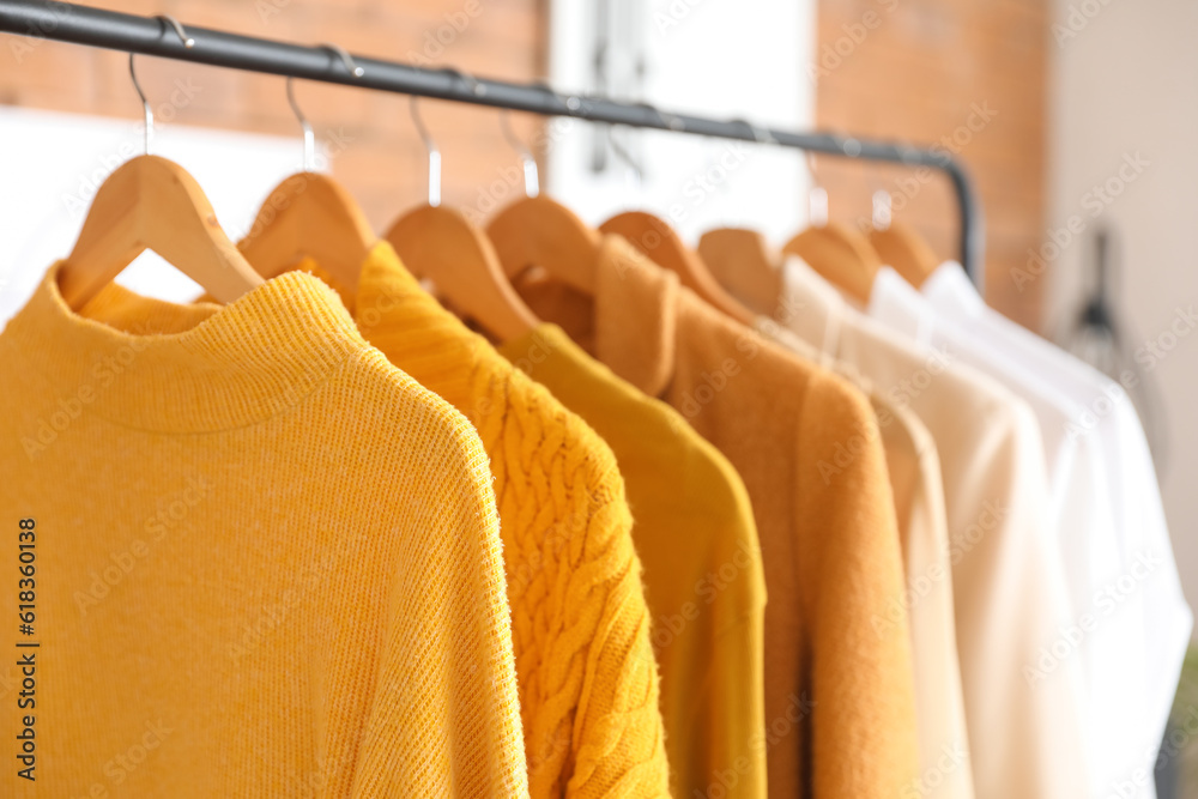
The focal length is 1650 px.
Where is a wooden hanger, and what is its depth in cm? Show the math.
Pixel: (155, 227)
Opposite edges: (88, 212), (260, 279)
Span in the image = sqrt((260 - 88)^2 + (279 - 212)^2) = 185 px
Actual span: about 12.5 cm
Distance from the camera = focal length * actual span / span in the image = 1650 * 12.5 / 185 = 111.5 cm
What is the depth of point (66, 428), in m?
1.101
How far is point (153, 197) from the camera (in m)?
1.111
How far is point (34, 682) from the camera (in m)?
1.103
